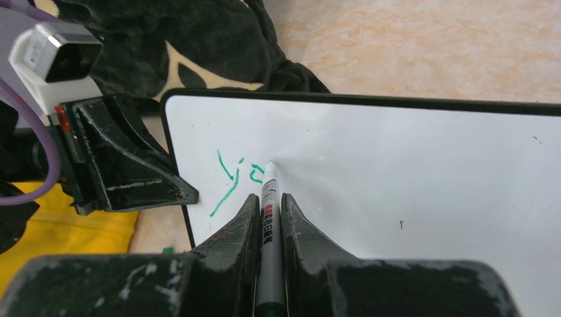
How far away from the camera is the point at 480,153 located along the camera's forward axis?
0.478 ft

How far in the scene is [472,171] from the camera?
0.497ft

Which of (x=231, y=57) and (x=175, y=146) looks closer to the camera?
(x=175, y=146)

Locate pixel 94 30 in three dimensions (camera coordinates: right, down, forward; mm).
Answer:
(-227, -158, 344)

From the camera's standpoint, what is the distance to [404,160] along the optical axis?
16.5 centimetres

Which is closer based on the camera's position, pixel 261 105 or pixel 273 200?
pixel 273 200

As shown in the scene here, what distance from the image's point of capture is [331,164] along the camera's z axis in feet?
0.616

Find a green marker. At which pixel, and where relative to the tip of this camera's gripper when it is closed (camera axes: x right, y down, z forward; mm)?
[268, 180], offset (-3, -8, 26)

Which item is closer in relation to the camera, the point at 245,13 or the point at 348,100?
the point at 348,100

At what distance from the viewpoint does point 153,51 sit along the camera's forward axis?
36.0 centimetres

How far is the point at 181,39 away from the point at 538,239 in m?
0.390

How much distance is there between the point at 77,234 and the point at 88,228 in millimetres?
16

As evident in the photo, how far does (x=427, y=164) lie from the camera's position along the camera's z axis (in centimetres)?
16.0

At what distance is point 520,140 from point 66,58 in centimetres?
30.6

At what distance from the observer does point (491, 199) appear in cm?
15.3

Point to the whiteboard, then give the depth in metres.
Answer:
[429, 179], 0.164 metres

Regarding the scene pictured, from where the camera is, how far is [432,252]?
0.602ft

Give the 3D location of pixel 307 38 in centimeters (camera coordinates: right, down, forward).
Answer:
(4.6, -21.2, 49.5)

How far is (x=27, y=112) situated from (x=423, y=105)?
24.4 cm
